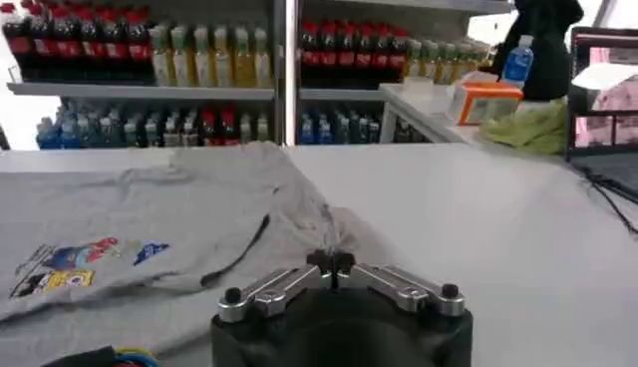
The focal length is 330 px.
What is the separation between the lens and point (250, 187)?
45.3 cm

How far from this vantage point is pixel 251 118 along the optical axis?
4.586 feet

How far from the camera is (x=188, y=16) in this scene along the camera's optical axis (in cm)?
136.9

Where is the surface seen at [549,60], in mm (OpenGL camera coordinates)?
(759, 424, -1069)

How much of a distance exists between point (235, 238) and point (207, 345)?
127 mm

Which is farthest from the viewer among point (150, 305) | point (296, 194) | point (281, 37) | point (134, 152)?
point (281, 37)

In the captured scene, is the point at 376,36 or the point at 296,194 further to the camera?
the point at 376,36

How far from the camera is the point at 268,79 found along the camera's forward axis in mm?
1234

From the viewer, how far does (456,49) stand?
4.444 ft

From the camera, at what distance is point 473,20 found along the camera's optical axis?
1626mm

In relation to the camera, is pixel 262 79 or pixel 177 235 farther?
pixel 262 79

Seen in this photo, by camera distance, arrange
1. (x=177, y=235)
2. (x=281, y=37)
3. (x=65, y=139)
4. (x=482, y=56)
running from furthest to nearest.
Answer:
(x=482, y=56) > (x=65, y=139) > (x=281, y=37) > (x=177, y=235)

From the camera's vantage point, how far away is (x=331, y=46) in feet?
4.07

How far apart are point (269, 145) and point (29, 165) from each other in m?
0.35

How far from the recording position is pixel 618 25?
2096 mm

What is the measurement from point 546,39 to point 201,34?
3.853 ft

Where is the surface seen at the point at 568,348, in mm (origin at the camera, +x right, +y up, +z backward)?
(209, -135, -272)

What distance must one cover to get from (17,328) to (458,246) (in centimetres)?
41.7

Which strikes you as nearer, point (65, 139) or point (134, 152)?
point (134, 152)

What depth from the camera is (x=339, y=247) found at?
14.13 inches

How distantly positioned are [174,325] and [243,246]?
104 millimetres

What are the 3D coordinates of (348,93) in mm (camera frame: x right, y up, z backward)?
(107, 375, -1290)

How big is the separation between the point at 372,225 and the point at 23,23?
1327 millimetres
